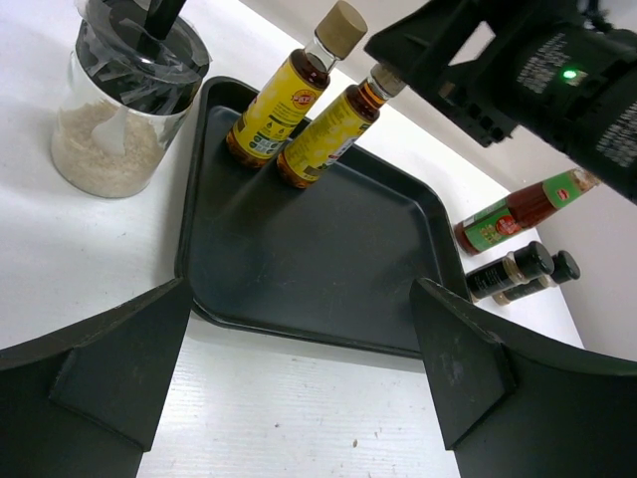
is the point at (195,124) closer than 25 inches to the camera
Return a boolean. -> True
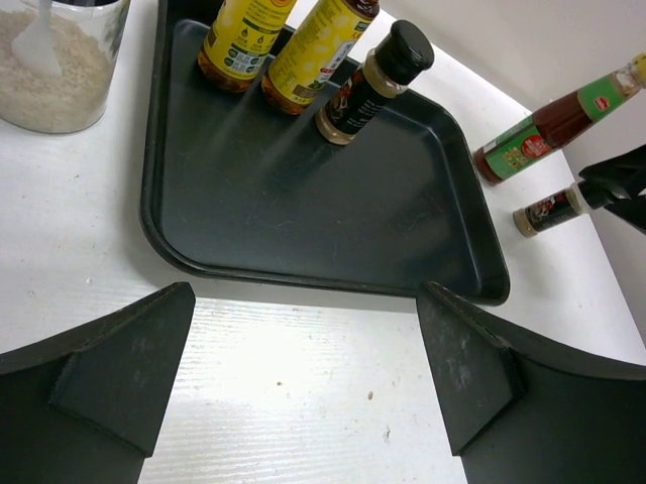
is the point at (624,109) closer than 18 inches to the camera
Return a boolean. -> False
